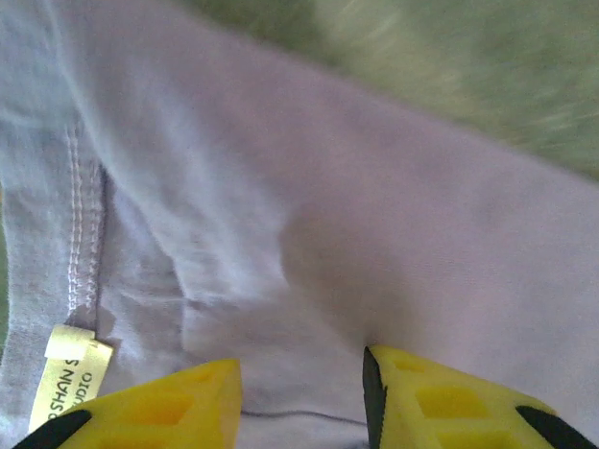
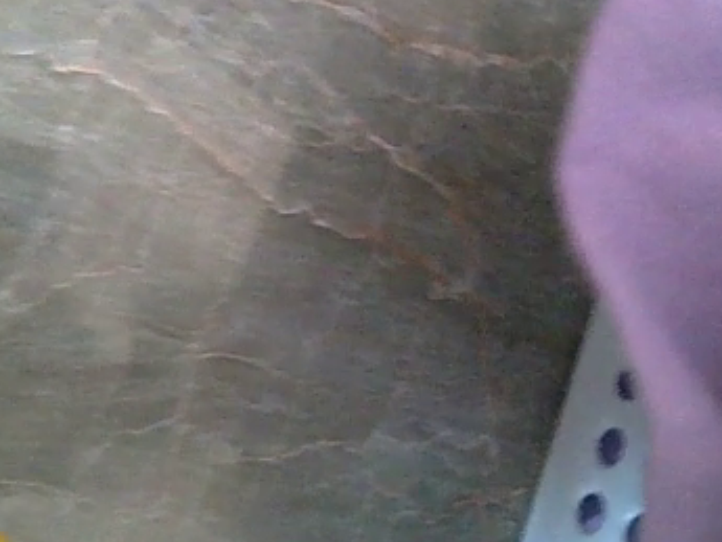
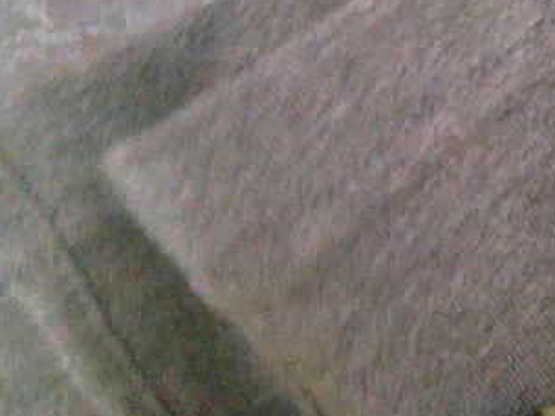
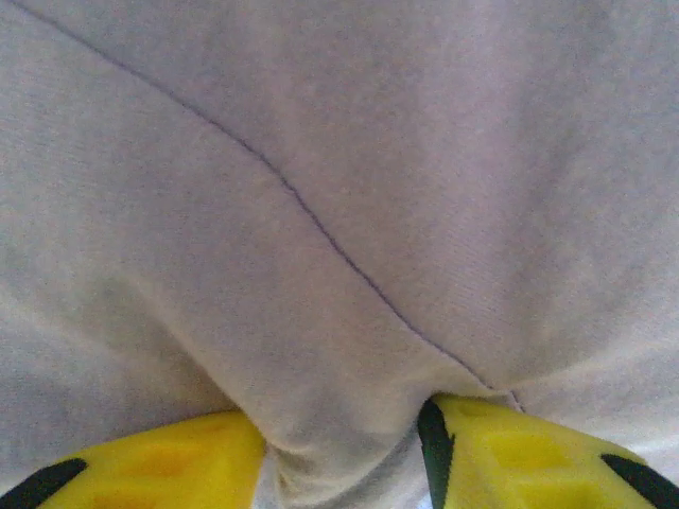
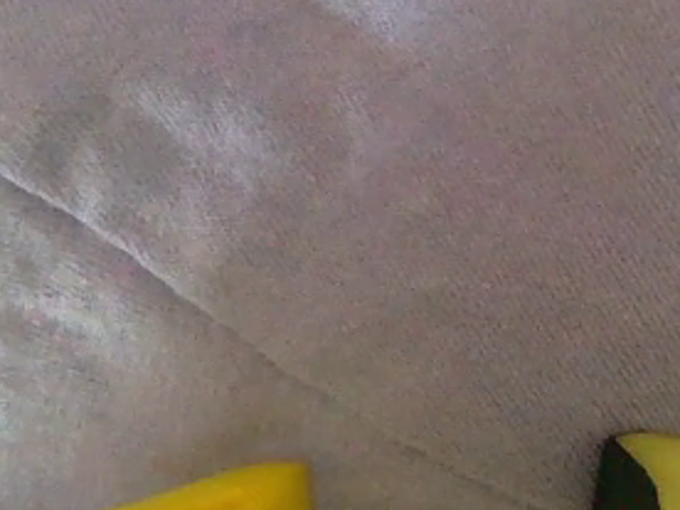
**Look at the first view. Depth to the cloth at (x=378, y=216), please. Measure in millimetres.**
Looks like 107 mm.

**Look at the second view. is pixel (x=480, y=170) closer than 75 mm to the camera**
Nope.

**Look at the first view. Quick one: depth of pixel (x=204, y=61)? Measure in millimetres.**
About 84 mm.

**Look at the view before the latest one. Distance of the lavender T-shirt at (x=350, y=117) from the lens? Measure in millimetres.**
Somewhere near 54 mm.

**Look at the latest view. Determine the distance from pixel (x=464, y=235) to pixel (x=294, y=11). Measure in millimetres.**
~25 mm

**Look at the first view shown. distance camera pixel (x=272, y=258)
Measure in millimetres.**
108 mm from the camera.

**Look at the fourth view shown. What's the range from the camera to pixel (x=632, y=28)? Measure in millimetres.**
It's about 52 mm away.

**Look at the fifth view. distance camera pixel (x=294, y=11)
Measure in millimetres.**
It's 86 mm away.

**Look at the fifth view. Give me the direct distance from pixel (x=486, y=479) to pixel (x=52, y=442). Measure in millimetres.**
45 mm

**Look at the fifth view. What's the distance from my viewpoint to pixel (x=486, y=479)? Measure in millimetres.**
Its depth is about 96 mm.

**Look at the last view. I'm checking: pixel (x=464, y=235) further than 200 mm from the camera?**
Nope.

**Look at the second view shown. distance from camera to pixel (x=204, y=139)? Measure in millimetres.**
Somewhere near 160 mm.

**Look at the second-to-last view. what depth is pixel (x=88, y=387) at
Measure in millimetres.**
The depth is 77 mm.

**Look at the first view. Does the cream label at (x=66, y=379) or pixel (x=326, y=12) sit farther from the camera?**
Farther: the cream label at (x=66, y=379)

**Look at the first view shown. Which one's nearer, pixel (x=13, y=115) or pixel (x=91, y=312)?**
Pixel (x=13, y=115), by the look of it.

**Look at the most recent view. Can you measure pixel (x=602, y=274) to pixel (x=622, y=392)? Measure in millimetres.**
About 12 mm, straight-line.

